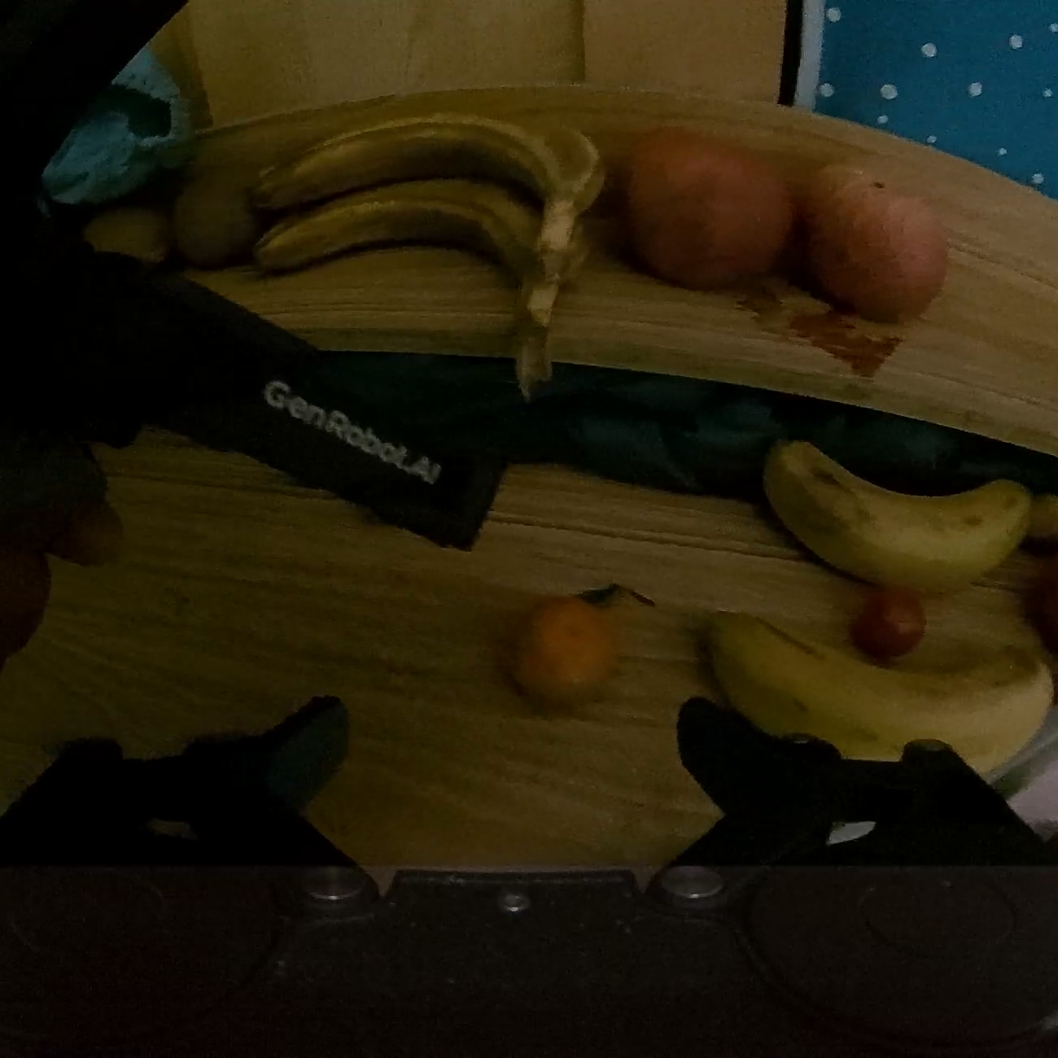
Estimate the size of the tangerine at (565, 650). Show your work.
Actual size ≈ 3.3 cm
Edge pixels: (540, 701), (589, 603)
Apparent size = √((589 - 540)² + (701 - 603)²) = 110 px
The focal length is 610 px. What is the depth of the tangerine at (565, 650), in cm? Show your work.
Depth = focal length × actual size / apparent size = 610 × 3.3 / 110 = 18.3 cm
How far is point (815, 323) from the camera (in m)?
0.198
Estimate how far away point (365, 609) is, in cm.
21.5
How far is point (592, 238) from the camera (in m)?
0.215
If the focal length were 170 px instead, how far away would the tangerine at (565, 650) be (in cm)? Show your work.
Depth = focal length × actual size / apparent size = 170 × 3.3 / 110 = 5.1 cm
